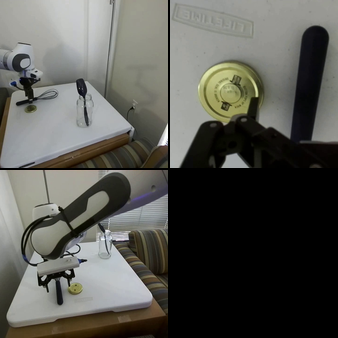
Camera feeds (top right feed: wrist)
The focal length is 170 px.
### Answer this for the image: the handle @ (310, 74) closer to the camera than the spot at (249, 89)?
Yes

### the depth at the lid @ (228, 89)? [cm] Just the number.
17.7

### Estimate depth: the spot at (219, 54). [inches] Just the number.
7.0

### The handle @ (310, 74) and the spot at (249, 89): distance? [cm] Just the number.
6.2

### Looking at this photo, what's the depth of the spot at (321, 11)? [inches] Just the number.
6.2

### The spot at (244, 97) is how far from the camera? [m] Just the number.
0.177

